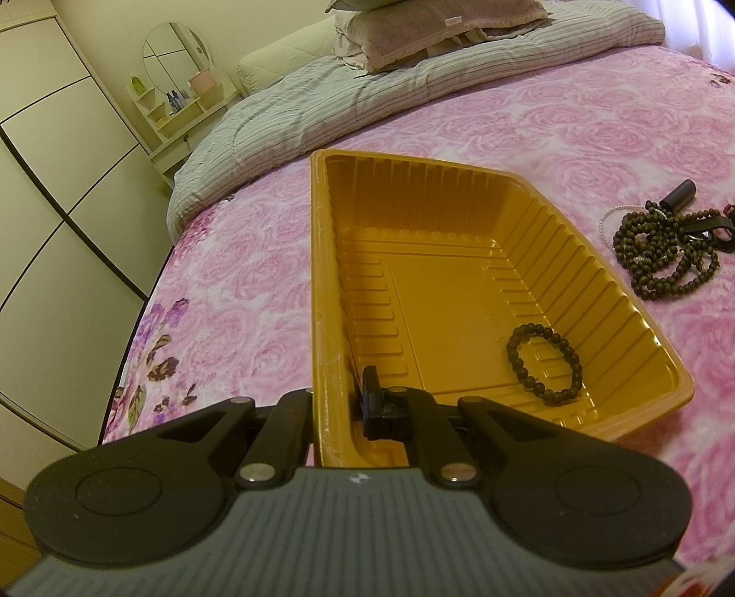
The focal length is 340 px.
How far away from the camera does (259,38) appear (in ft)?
4.885

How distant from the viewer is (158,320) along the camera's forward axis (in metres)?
0.501

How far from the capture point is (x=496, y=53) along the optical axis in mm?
563

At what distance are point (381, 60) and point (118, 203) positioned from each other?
5.253ft

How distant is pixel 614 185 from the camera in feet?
1.005

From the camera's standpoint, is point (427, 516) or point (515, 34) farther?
point (515, 34)

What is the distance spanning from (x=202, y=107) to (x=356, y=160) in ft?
6.357

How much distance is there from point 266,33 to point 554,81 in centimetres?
166.4

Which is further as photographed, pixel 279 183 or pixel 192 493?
pixel 279 183

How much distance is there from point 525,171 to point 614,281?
0.259 meters

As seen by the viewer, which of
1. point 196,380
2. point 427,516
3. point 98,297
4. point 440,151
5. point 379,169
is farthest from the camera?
point 98,297

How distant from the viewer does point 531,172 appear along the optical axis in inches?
14.93

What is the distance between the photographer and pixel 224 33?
143.1cm

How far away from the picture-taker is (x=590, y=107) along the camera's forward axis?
431 millimetres

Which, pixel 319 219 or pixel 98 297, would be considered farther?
pixel 98 297

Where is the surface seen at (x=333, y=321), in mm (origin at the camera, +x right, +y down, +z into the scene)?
(-10, 12, 137)

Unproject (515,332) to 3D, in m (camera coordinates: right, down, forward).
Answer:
(0.110, 0.029, 0.223)

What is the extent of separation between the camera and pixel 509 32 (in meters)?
0.575

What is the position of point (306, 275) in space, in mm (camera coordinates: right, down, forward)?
(-65, -20, 412)

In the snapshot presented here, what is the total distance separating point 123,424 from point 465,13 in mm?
1006

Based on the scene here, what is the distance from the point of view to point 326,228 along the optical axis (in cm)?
18.3

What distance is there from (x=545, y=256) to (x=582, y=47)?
74.4cm

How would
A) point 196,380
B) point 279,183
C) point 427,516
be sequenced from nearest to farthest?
point 427,516 < point 196,380 < point 279,183
